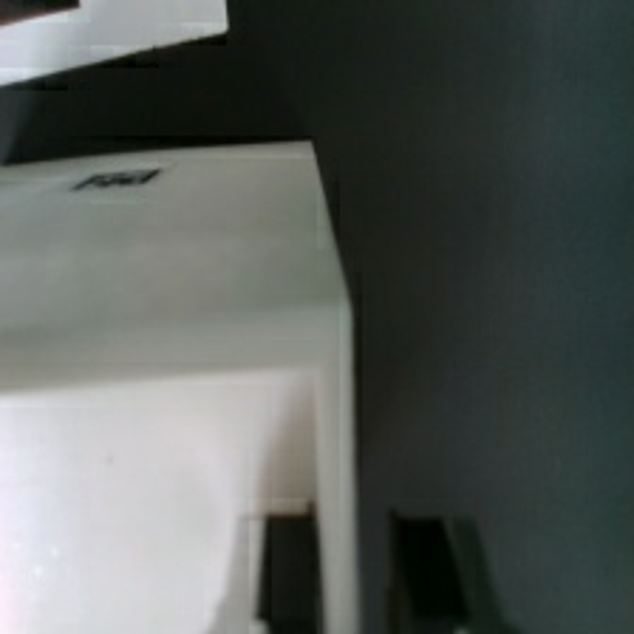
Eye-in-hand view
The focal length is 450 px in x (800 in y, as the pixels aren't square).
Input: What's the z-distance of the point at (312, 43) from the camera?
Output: Somewhere near 16.3 centimetres.
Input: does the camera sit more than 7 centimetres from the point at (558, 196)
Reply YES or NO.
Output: YES.
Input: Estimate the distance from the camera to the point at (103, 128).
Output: Close to 16.3 centimetres.
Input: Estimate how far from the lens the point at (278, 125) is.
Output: That's 16.7 centimetres.
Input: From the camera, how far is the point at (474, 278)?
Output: Roughly 18.2 centimetres from the viewpoint.
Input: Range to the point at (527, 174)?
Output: It's 17.6 centimetres away.
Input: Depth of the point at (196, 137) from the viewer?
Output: Somewhere near 16.6 centimetres.
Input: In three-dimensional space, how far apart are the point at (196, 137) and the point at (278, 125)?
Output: About 3.0 centimetres apart.
